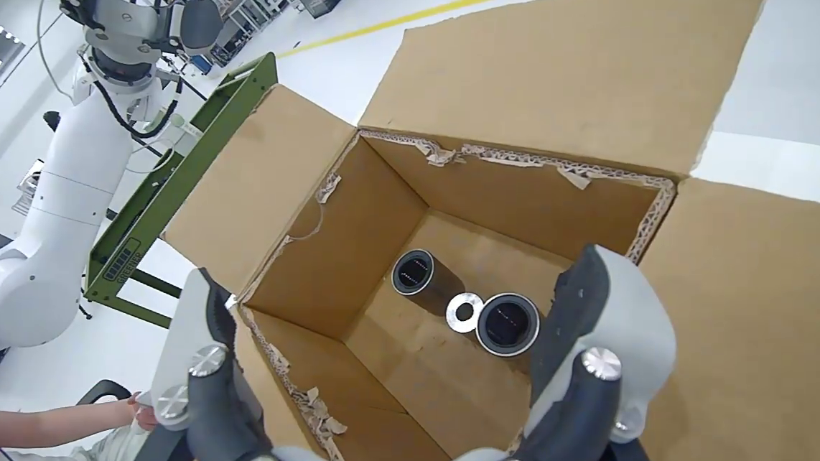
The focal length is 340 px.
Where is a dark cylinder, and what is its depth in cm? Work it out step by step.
Position in the image: (506, 325)
Edges: (502, 357), (514, 293)
Size in pixels = √((514 - 502)² + (357 - 293)²) = 65 px
Physical size ≈ 5.1 cm
Depth = focal length · physical size / size in pixels = 340 · 5.1 / 65 = 26.7 cm
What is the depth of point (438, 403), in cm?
33.4
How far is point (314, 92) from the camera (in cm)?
254.3
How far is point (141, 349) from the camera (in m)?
2.15
